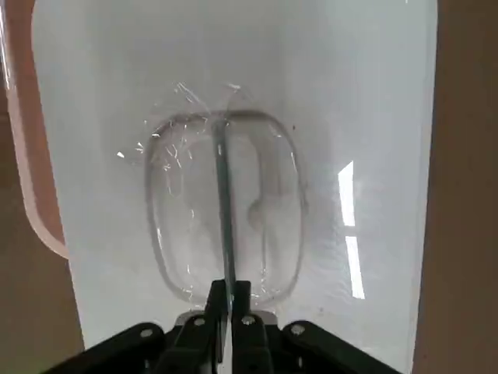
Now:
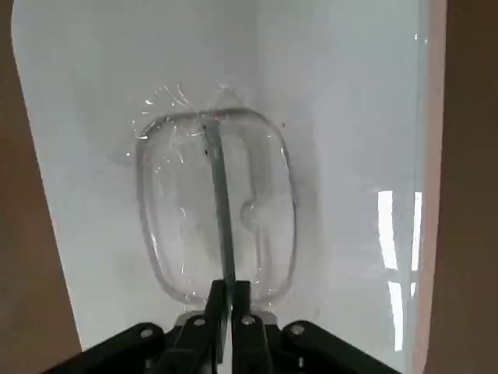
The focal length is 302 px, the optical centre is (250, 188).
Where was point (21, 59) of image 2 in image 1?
out of view
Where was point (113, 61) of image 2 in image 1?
out of view
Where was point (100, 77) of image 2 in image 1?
out of view
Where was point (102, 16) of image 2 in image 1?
out of view
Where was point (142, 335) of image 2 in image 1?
on the gripper
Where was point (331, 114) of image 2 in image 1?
out of view
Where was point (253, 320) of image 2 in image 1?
on the gripper
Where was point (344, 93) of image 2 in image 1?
out of view
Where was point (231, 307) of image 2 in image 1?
on the gripper
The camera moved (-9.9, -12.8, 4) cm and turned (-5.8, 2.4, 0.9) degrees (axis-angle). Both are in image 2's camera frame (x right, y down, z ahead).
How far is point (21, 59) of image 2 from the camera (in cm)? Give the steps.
Match in image 1: out of view, so can't triangulate
Depth ~ 17.4 cm
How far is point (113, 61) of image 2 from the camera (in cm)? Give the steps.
Match in image 1: out of view, so can't triangulate
Depth ~ 16.9 cm
